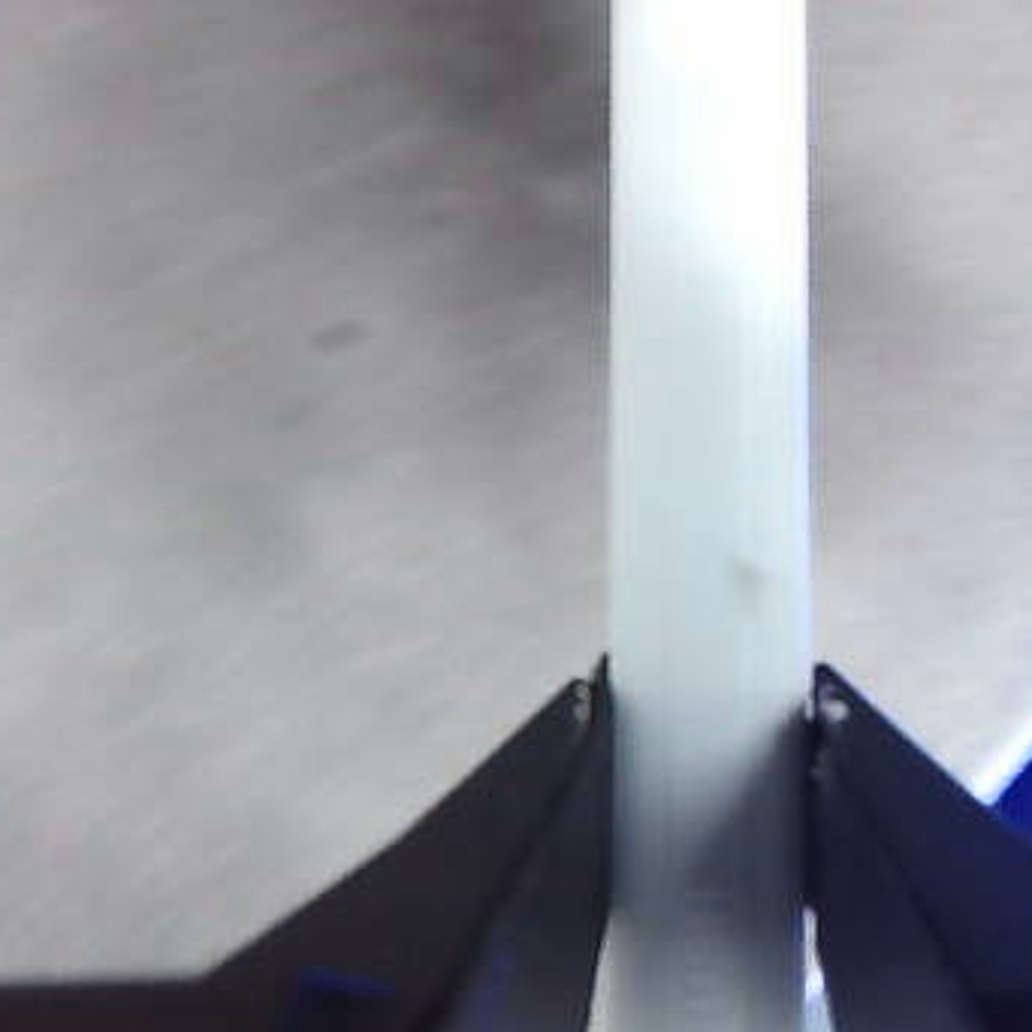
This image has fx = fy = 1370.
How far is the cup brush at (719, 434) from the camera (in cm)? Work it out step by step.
True size ≈ 1.7 cm
Edge pixels: (612, 433), (811, 435)
Apparent size = √((811 - 612)² + (435 - 433)²) = 199 px
Distance = focal length · true size / apparent size = 1370 · 1.7 / 199 = 11.7 cm
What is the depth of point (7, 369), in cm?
28.2
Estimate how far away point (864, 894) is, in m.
0.103
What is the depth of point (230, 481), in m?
0.275
